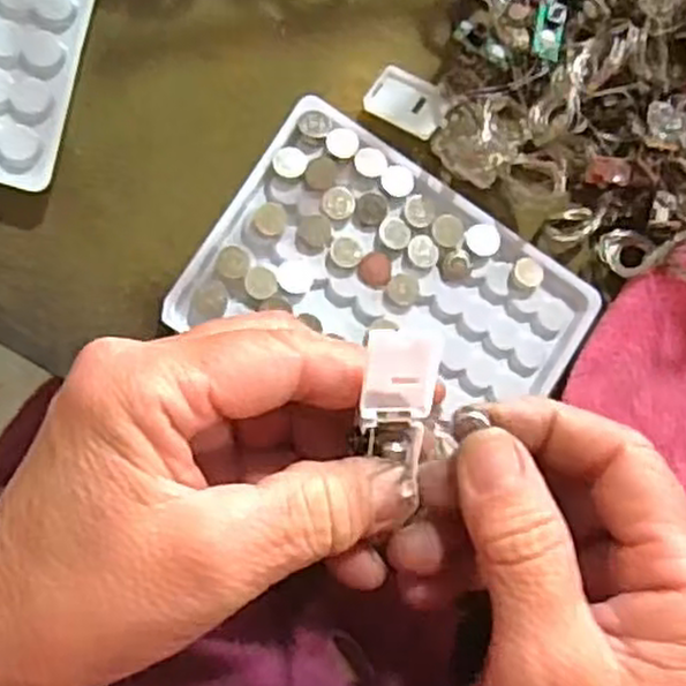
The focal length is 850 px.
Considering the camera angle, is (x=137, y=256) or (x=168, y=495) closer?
(x=168, y=495)

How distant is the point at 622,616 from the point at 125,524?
12.6 cm

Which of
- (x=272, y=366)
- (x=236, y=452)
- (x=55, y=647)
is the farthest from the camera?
(x=236, y=452)

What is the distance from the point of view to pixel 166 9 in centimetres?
29.9

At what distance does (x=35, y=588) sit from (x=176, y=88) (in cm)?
17.9

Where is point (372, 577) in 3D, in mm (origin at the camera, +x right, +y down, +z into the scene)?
(9, 67, 244)

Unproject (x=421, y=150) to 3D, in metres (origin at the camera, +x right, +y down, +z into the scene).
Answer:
(0.028, -0.069, 0.308)

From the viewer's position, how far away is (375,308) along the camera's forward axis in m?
0.300

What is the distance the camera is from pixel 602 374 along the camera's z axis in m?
0.302

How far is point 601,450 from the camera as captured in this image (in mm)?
228

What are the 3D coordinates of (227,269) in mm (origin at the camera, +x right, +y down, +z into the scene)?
(-39, -25, 289)

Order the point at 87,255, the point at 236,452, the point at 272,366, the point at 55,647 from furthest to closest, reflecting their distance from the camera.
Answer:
the point at 87,255, the point at 236,452, the point at 272,366, the point at 55,647

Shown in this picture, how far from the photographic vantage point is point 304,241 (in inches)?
11.67

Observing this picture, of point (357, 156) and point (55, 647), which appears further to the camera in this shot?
point (357, 156)

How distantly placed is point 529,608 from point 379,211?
147mm

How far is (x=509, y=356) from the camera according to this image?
0.307 meters

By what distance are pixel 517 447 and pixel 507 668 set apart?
5.6 centimetres

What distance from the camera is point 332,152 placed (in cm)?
29.6

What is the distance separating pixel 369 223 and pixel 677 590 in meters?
0.155

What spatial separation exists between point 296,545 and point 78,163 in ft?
0.519

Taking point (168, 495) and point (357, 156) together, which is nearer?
point (168, 495)

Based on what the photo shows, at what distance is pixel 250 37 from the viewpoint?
0.995 feet

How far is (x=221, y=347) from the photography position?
0.705 feet
